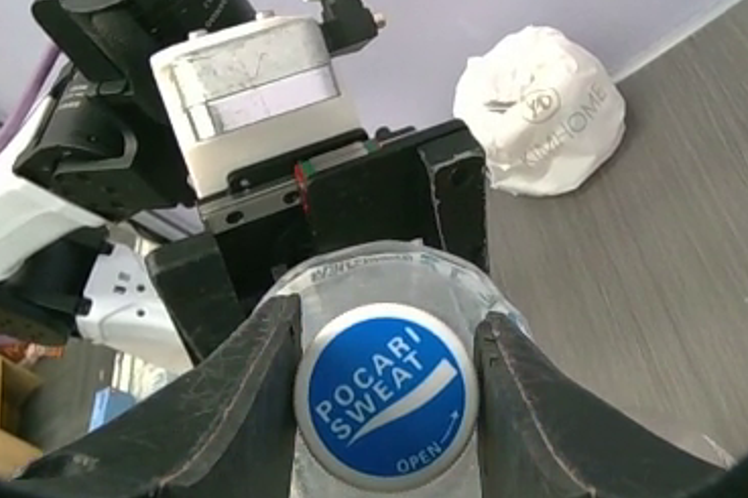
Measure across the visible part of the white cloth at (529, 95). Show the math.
Real size: about 14.5 cm
Edges: (499, 43), (581, 181)
Size in pixels = sqrt((581 - 499)^2 + (181 - 43)^2) = 161 px
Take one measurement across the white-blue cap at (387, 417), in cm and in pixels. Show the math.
Real size: about 3.0 cm
Edges: (387, 303), (387, 490)
Size in pixels = 490 - 303 = 187 px
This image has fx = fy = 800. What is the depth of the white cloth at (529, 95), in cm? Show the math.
Distance from the camera = focal length * real size / size in pixels = 800 * 14.5 / 161 = 72.0 cm
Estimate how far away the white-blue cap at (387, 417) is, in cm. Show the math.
Distance from the camera = focal length * real size / size in pixels = 800 * 3.0 / 187 = 12.8 cm
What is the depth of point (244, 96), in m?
0.212
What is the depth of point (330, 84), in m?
0.218
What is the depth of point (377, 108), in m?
0.847
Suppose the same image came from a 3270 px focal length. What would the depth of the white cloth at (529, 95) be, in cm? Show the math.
Distance from the camera = focal length * real size / size in pixels = 3270 * 14.5 / 161 = 294.5 cm
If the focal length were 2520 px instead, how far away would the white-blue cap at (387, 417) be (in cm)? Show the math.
Distance from the camera = focal length * real size / size in pixels = 2520 * 3.0 / 187 = 40.4 cm
